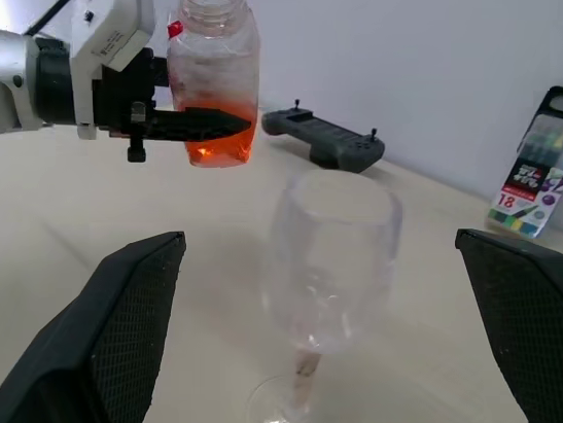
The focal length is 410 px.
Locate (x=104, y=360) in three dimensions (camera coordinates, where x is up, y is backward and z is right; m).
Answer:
(-0.023, -0.061, -0.027)

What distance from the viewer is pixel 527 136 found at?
1.727 ft

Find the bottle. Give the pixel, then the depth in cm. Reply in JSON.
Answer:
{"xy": [214, 66], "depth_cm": 27.3}

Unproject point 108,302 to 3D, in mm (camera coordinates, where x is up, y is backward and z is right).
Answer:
(-15, -66, -28)

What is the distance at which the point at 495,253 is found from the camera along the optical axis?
8.7 centimetres

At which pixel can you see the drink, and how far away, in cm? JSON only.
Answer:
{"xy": [218, 144], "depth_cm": 31.4}

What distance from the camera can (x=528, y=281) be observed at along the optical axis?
0.248 feet

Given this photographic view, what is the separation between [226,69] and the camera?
10.91 inches

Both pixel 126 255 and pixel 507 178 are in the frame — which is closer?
pixel 126 255

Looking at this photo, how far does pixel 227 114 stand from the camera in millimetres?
299

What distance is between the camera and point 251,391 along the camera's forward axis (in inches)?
11.24

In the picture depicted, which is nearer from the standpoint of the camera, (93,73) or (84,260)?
(93,73)

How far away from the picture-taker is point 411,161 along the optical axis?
68.1 cm

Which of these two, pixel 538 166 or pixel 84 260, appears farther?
pixel 538 166

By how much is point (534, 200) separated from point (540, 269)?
1.656 ft

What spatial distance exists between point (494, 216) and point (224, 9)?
1.423 feet

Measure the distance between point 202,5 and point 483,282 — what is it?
234 mm

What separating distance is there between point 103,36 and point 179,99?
0.234 ft

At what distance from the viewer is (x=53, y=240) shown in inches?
16.04
